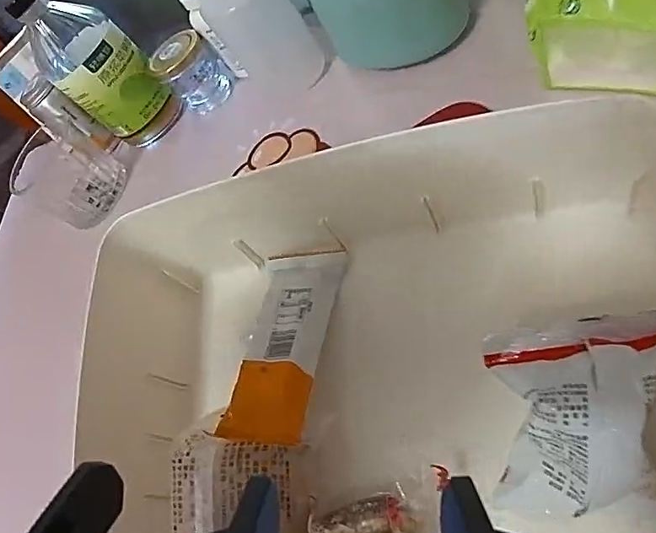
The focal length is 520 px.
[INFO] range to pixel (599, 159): 226mm.
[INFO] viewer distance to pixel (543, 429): 179mm.
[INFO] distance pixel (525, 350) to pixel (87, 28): 394mm.
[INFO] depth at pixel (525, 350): 197mm.
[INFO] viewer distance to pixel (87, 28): 356mm.
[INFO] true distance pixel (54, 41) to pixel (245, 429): 343mm.
